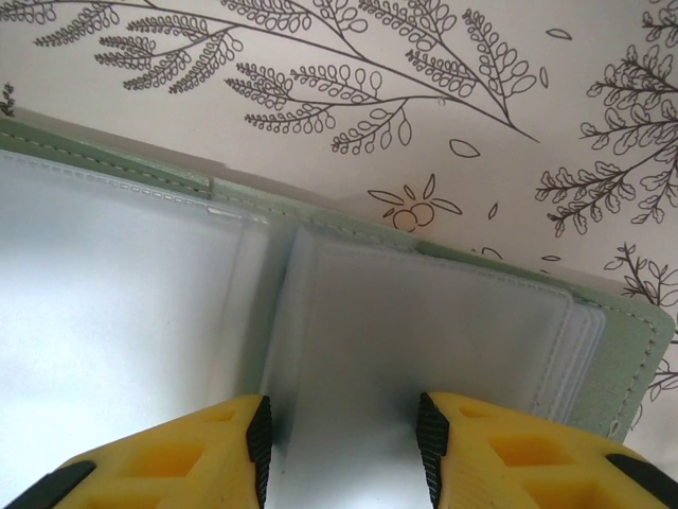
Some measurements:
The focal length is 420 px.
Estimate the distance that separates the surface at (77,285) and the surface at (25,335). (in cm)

1.7 centimeters

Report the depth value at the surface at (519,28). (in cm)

7.9 centimeters

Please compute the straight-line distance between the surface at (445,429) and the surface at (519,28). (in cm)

7.7 centimeters

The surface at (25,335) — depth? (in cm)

8.7 centimeters

